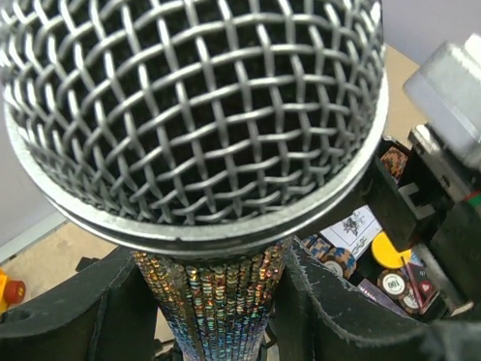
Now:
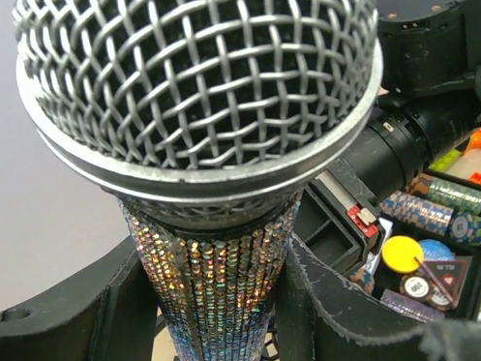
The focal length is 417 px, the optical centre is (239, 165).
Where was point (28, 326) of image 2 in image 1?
on the gripper
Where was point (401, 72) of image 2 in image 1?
hidden
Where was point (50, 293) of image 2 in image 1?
on the gripper
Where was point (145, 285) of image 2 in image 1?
on the gripper
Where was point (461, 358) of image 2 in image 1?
on the gripper
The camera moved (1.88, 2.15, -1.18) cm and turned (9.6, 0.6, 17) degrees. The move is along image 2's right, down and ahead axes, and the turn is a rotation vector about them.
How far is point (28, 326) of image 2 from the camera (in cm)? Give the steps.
Match in image 1: it moves with the camera, so can't triangulate
Depth by eye ≈ 6.3 cm
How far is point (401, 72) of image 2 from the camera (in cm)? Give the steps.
Match in image 1: hidden, so can't triangulate
Depth by eye ≈ 24.8 cm
